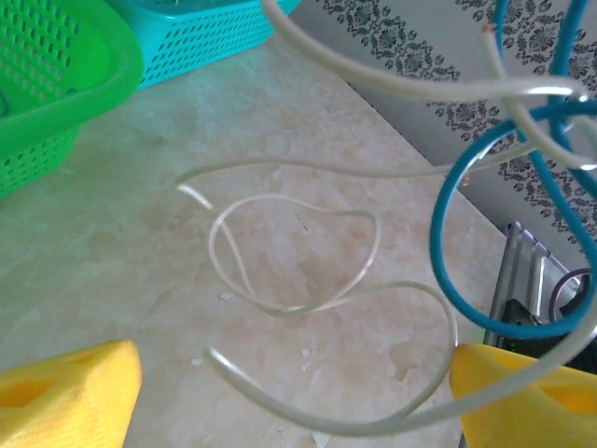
Quick one: is the gripper right or left of the teal basket seen at (x=183, y=35) in the frame?
1. left 2. right
-> 2. right
Someone wants to drag the green basket seen at (x=71, y=60) to the teal basket seen at (x=183, y=35). Do they drag it right or left in the picture?
1. left 2. right
-> 2. right
robot gripper, avoid the teal basket seen at (x=183, y=35): which vertical image direction?
1. up 2. down
-> 2. down
